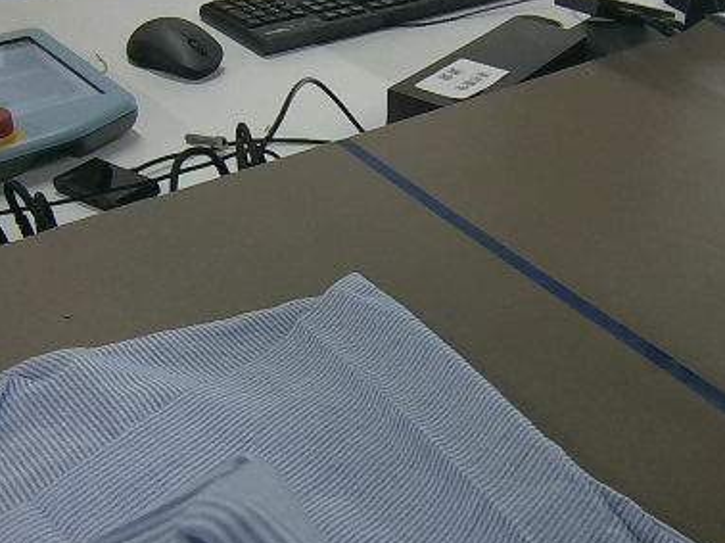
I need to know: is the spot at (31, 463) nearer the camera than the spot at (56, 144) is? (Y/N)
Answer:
Y
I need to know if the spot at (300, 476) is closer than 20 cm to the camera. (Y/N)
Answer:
N
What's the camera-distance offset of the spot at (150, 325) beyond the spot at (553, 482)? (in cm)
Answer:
Approx. 10.2 cm
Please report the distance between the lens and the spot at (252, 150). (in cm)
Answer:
Approx. 65.4 cm
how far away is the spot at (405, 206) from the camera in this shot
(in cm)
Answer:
Approx. 53.0 cm
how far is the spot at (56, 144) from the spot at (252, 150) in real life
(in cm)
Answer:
Approx. 20.4 cm
